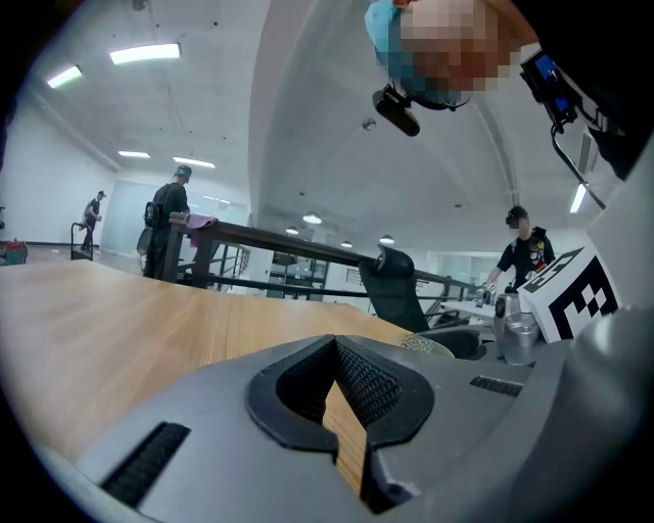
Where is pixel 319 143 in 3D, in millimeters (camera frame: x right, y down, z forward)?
(-201, -2233, 2541)

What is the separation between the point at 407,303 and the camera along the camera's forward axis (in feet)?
2.610

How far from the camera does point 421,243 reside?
16.624 feet

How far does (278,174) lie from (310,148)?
126.4 centimetres

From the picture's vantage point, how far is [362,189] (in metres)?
3.793

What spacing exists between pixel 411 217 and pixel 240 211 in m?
5.416

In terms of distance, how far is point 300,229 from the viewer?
6188mm

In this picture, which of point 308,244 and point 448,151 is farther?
point 448,151

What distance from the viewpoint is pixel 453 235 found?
4.127 metres

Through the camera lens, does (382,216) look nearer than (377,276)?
No

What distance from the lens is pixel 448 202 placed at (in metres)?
3.437

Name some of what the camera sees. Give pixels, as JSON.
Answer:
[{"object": "cup", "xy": [427, 346]}]

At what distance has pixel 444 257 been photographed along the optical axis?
4.614 metres

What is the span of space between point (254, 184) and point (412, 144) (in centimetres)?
288.5

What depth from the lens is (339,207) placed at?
495.1 cm

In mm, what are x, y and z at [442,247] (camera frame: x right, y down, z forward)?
(3692, -391, 4368)

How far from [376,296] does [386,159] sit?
3095mm

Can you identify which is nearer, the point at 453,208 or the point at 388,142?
the point at 388,142
